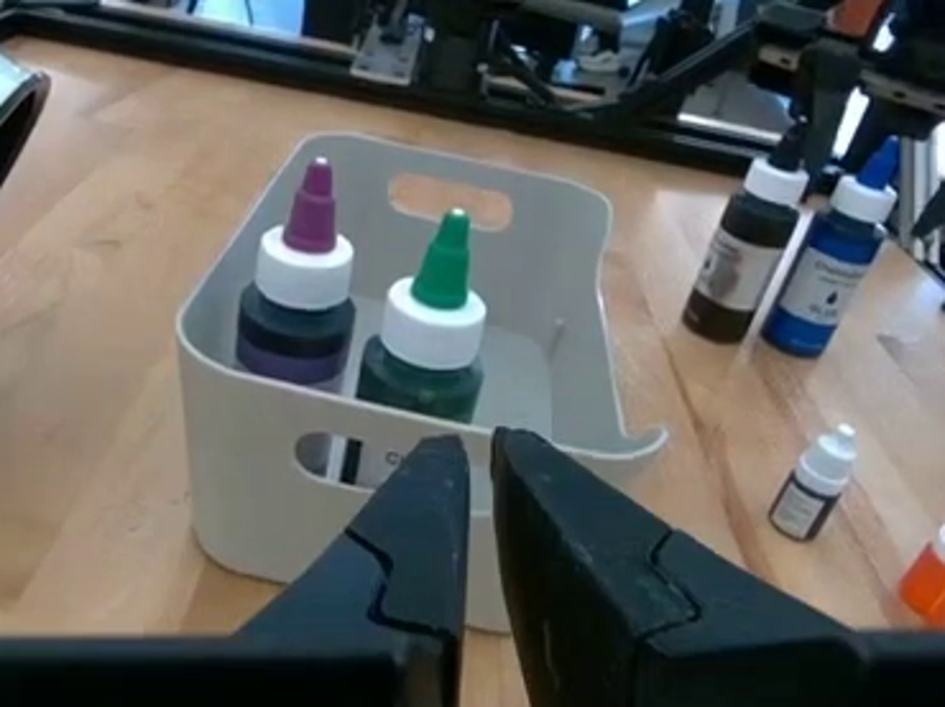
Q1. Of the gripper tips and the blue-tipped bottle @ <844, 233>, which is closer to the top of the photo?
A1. the blue-tipped bottle @ <844, 233>

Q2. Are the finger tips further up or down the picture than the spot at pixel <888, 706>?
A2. up

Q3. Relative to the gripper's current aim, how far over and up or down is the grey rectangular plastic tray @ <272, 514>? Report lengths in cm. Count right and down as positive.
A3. [-4.6, 8.3]

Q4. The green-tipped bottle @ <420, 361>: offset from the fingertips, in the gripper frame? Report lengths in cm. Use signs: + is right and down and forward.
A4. [-0.4, 3.4, 10.7]

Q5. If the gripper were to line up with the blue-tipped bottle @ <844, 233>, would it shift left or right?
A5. right

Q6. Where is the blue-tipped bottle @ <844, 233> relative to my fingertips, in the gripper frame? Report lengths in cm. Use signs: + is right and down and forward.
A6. [21.3, 5.0, 30.2]

